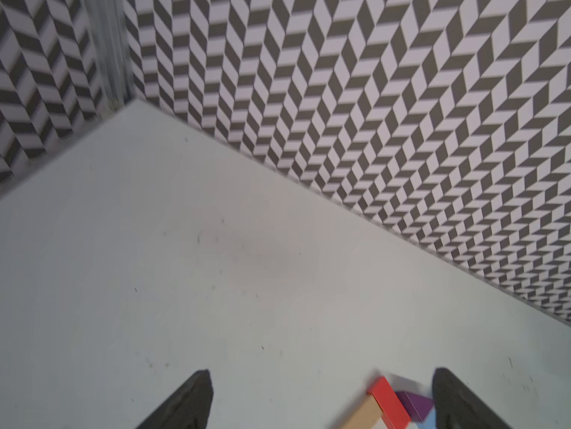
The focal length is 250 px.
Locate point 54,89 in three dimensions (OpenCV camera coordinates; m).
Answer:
(-0.307, -0.155, 0.367)

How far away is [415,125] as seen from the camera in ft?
1.265

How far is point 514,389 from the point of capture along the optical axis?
41.6 centimetres

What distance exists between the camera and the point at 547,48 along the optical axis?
280 millimetres

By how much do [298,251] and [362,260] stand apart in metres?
0.132

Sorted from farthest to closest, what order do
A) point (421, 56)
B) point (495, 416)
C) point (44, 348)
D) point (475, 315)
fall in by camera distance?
point (475, 315) > point (421, 56) > point (44, 348) > point (495, 416)

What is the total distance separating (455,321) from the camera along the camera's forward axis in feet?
1.506

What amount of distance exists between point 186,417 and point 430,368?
0.440 metres

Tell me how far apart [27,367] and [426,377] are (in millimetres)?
480

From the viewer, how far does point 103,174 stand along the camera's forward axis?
0.371m

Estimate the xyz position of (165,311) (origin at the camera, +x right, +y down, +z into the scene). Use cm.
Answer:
(-13.7, 10.5, 29.4)

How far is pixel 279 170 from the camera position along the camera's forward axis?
1.648 feet

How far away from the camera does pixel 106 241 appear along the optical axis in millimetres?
318

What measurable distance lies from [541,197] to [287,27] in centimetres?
48.4

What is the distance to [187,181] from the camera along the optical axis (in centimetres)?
41.4

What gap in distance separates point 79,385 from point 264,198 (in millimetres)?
315

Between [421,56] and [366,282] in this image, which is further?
[366,282]

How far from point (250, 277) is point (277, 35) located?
31.3 cm

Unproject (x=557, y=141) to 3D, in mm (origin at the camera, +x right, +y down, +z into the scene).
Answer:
(395, -100, 342)

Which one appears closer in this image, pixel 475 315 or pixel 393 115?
pixel 393 115

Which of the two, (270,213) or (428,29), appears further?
(270,213)

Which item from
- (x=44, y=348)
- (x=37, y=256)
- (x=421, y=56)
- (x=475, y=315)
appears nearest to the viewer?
(x=44, y=348)

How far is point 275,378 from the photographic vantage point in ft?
0.967
